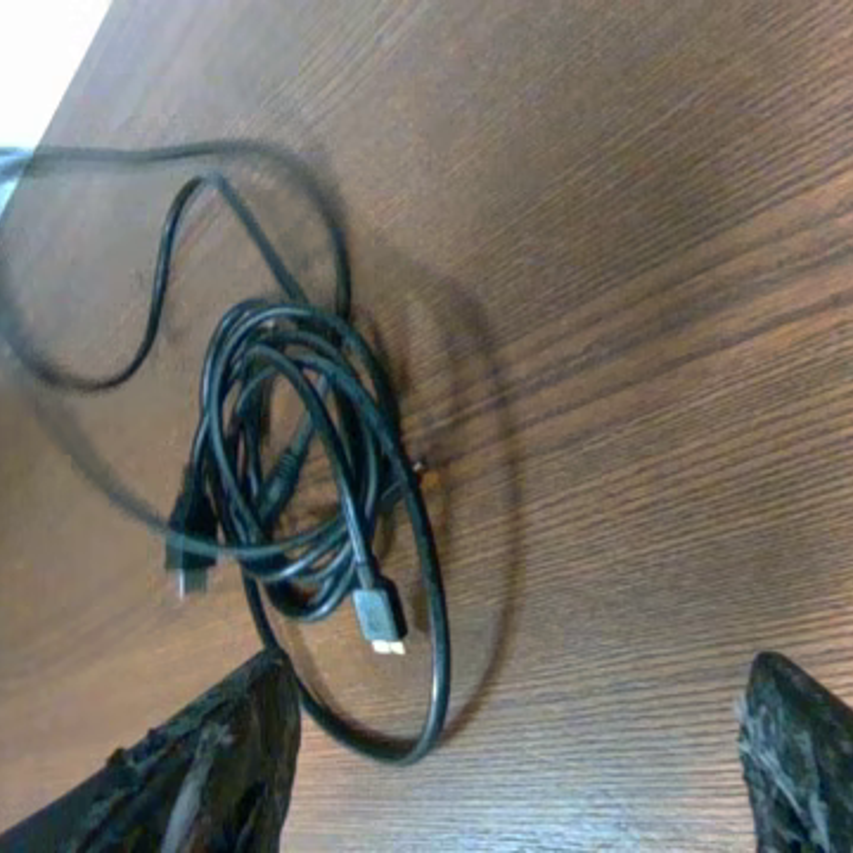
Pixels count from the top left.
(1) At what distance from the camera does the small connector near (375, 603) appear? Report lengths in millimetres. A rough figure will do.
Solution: approx. 254 mm
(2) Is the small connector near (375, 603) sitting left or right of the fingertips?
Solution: left
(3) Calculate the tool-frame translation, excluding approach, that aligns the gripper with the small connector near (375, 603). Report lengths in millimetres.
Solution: 48 mm left, 88 mm down
